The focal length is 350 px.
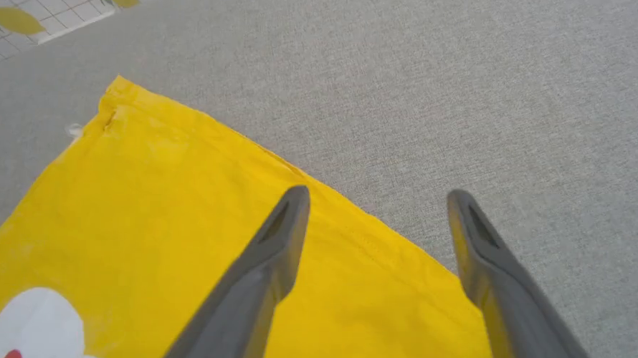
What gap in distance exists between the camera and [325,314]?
0.180 meters

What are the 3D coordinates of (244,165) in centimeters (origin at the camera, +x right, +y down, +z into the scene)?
(-4.5, -0.9, 22.9)

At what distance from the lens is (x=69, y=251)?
0.238 meters

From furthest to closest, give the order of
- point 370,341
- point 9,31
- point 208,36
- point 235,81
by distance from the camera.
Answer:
point 9,31 → point 208,36 → point 235,81 → point 370,341

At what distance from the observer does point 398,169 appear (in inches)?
7.95

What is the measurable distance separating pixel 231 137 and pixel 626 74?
253 millimetres

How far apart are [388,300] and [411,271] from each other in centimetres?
1.8

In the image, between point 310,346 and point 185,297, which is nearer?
point 310,346

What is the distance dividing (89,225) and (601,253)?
0.963 feet

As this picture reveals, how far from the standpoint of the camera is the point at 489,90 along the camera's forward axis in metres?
0.210

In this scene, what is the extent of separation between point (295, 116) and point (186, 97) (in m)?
0.095

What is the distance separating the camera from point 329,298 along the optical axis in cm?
18.3

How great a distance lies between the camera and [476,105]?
0.207m

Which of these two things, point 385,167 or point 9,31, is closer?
point 385,167

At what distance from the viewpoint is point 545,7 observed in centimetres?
23.2

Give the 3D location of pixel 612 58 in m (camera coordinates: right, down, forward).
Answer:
(0.186, -0.077, 0.199)

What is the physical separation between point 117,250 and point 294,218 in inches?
6.82

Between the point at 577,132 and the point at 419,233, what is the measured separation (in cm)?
10.9

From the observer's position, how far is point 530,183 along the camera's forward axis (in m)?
0.179

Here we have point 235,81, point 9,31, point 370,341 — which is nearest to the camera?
point 370,341

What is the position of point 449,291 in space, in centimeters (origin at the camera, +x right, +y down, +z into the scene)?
(6.3, 5.4, 16.7)

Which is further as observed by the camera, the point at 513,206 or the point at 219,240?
the point at 219,240

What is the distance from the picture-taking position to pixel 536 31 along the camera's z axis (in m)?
0.223
